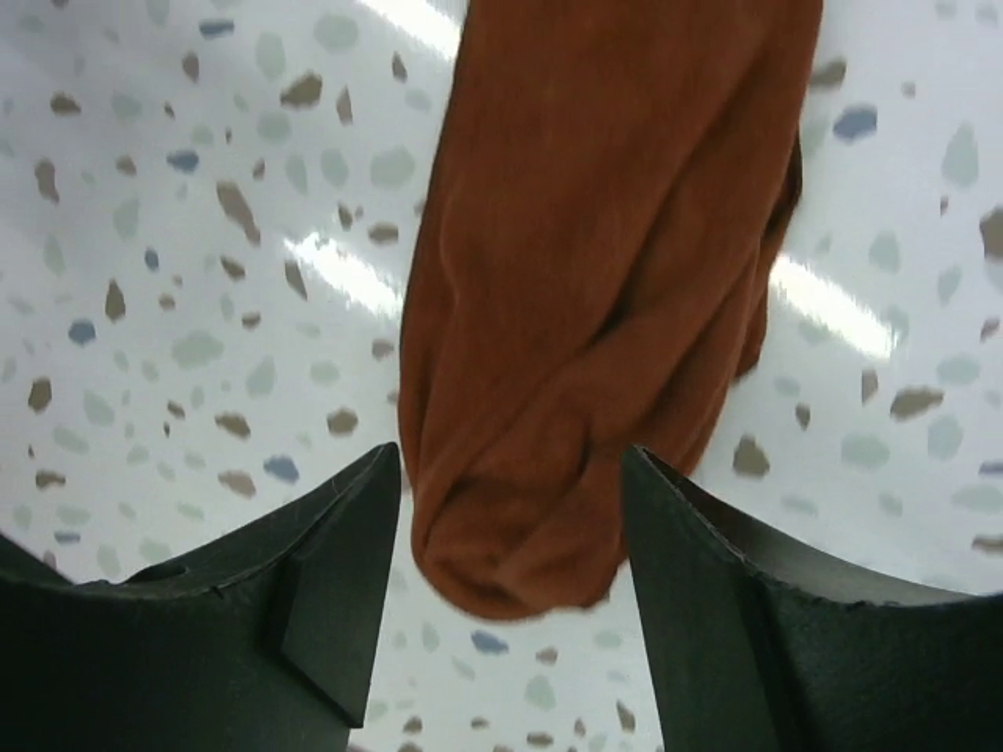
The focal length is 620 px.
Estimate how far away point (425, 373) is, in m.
0.27
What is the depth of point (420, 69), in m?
0.25
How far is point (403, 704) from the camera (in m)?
0.33
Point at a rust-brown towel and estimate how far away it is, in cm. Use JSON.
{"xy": [611, 235], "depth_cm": 21.9}
